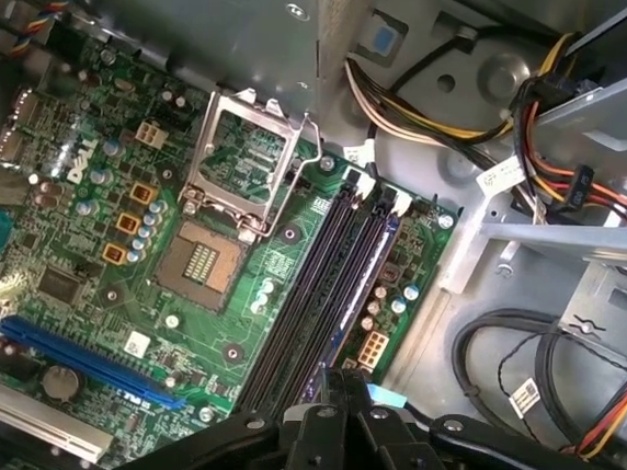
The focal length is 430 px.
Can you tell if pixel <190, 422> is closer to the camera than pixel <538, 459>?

no

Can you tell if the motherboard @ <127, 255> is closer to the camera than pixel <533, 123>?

no

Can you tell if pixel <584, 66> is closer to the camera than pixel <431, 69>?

yes

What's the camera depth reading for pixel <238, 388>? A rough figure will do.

242 millimetres

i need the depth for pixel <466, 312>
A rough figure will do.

254 millimetres

